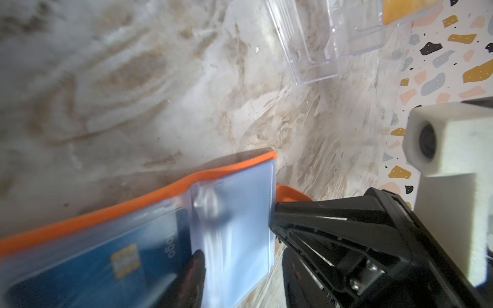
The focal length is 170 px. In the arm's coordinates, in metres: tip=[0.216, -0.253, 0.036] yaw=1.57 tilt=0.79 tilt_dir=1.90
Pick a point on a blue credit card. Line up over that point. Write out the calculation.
Blue credit card: at (107, 266)
Where the gripper would land: (219, 242)
Error right in the picture ≈ -0.054 m
Error up in the picture ≈ 0.021 m (measured in the arm's xy plane; from this camera angle, the point appears below the landing spot)
Picture right, in the arm's axes = (cos(yaw), sin(yaw)) = (cos(1.57), sin(1.57)) = (0.001, 1.000)
Picture up, in the arm's axes = (-sin(yaw), cos(yaw)) = (-1.000, 0.001)
Move = error right × picture right + error up × picture up = -0.054 × (0.001, 1.000) + 0.021 × (-1.000, 0.001) = (-0.021, -0.054) m
New position = tip + move = (0.216, -0.253) + (-0.021, -0.054) = (0.195, -0.307) m
Length of the move = √((-0.021)² + (-0.054)²) = 0.058 m
Lined up before the move (within 0.02 m)? 0.058 ≥ 0.02, so no
